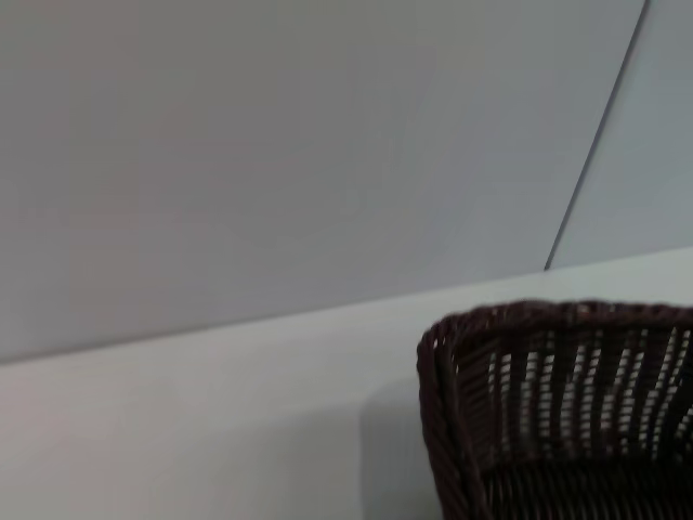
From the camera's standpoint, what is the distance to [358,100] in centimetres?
37.5

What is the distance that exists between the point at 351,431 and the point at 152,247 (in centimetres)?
17.5

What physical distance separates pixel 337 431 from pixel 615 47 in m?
0.297

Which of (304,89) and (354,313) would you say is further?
(354,313)

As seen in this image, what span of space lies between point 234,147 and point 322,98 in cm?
5.7

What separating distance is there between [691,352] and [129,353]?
1.196 feet

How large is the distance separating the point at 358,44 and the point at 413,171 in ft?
0.335

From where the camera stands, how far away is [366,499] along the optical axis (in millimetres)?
400

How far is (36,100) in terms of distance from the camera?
332 millimetres

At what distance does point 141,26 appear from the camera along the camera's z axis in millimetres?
319

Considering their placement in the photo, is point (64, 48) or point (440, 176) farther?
point (440, 176)

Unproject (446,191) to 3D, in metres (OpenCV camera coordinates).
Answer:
(0.073, -0.049, 0.450)

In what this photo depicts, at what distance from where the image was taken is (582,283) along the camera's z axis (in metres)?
0.548

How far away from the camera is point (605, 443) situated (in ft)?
1.340

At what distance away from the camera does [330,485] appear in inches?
15.99

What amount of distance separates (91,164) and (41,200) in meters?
0.037

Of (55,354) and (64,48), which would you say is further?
(55,354)

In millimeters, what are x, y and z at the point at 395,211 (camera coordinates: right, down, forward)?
(38, -35, 448)

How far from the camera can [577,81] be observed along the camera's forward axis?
41.6 cm

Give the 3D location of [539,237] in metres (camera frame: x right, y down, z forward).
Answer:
(0.156, -0.020, 0.517)

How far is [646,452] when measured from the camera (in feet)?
1.347
